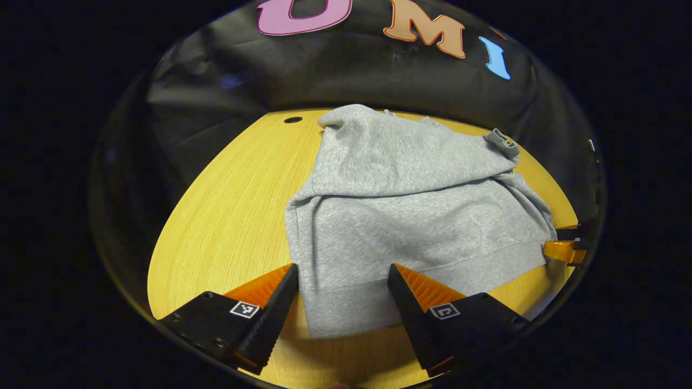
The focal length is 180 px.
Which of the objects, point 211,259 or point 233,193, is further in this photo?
point 233,193

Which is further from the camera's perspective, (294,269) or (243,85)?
(243,85)

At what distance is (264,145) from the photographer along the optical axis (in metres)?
0.319

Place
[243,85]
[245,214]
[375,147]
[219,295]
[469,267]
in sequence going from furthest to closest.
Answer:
[243,85] > [375,147] > [245,214] > [469,267] > [219,295]

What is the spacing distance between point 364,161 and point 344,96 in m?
0.398

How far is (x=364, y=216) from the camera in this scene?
0.589 feet

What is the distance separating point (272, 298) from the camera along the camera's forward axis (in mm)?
85

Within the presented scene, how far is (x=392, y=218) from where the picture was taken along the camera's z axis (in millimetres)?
184

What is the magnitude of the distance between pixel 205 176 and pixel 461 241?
420 mm

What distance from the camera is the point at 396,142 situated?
0.242 meters

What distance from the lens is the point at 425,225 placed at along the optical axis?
0.176 m

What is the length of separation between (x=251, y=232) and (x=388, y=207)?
0.163 metres

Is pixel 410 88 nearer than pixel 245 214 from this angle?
No

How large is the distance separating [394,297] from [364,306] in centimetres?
2.8

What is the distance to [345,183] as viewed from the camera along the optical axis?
210mm

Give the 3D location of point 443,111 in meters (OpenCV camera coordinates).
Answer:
(0.361, -0.364, 0.482)

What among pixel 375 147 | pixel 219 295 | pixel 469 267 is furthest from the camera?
pixel 375 147

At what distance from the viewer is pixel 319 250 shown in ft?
0.519

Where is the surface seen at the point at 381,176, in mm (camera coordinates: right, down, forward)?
(47, -32, 214)

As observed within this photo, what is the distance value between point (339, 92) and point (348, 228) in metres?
0.508

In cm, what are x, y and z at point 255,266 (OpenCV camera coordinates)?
(-9.1, 7.8, 14.7)

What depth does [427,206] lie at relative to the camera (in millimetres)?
195

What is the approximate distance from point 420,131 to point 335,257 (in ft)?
0.875
